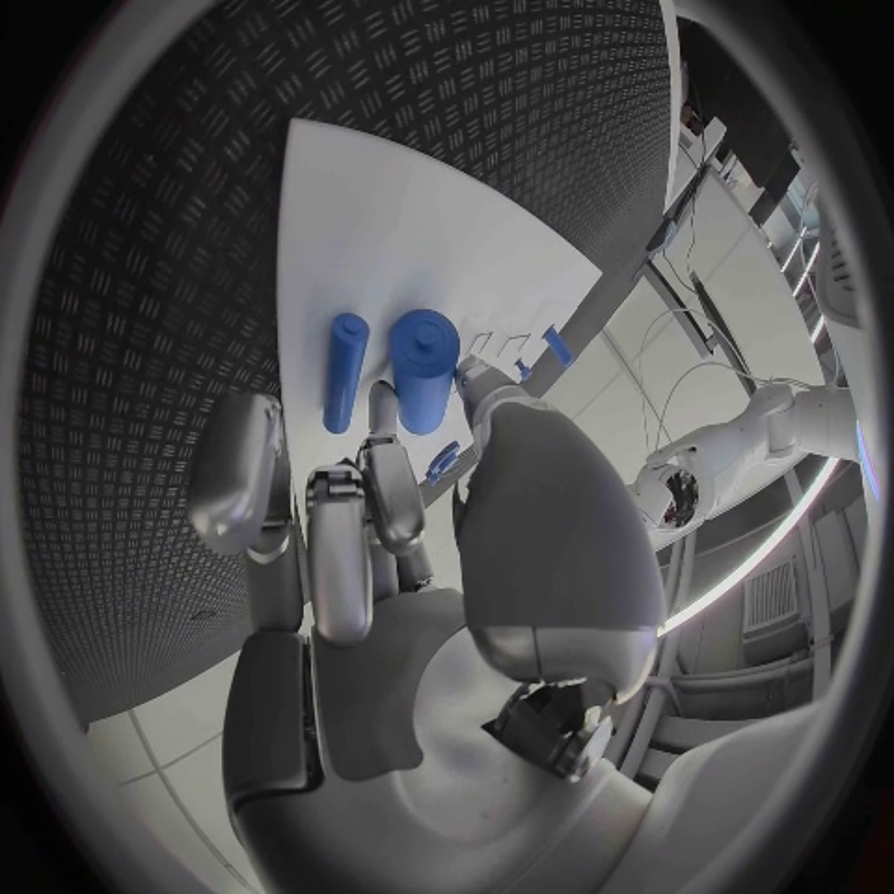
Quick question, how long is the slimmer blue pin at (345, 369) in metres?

approx. 0.047 metres

